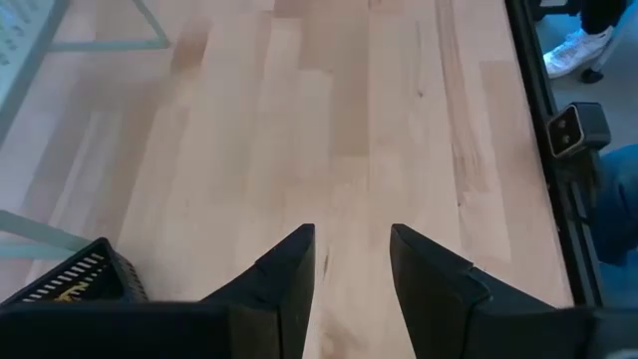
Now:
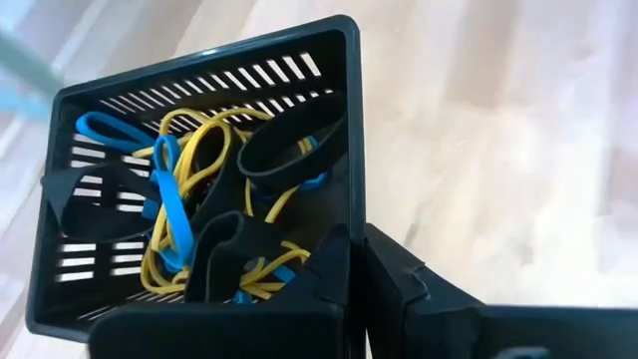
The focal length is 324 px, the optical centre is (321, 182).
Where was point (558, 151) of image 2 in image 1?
[416, 171]
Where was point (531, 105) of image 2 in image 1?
[389, 144]
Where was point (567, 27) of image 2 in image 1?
[401, 82]
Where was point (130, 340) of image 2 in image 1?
on the gripper
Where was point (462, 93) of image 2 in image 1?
[338, 152]
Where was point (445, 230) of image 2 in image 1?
[349, 254]
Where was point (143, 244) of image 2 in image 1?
hidden
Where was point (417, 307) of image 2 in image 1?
on the gripper
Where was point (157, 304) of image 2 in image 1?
on the gripper
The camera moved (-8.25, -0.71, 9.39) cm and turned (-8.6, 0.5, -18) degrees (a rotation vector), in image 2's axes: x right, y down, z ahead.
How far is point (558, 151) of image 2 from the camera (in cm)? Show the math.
Same point in image 1: (416, 171)
Lens distortion: small
Without the rotation = (416, 171) rotated by (8.6, -0.5, 18) degrees = (420, 153)
Parallax in x = 420 - 558 = -138 px
Pixels from centre = 420 - 321 = 99 px
Depth = (focal length * move right - pixels from centre * move ahead) / parallax = (324 * (-8.25) - 99 * 9.39) / (-138) = (-2673 - 929.61) / (-138) = -3602.61 / (-138) = 26.1 cm
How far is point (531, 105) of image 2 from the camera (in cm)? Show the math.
Same point in image 1: (389, 144)
Lens distortion: small
Without the rotation = (389, 144) rotated by (8.6, -0.5, 18) degrees = (404, 118)
Parallax in x = 404 - 531 = -127 px
Pixels from centre = 404 - 321 = 83 px
Depth = (focal length * move right - pixels from centre * move ahead) / parallax = (324 * (-8.25) - 83 * 9.39) / (-127) = (-2673 - 779.37) / (-127) = -3452.37 / (-127) = 27.2 cm
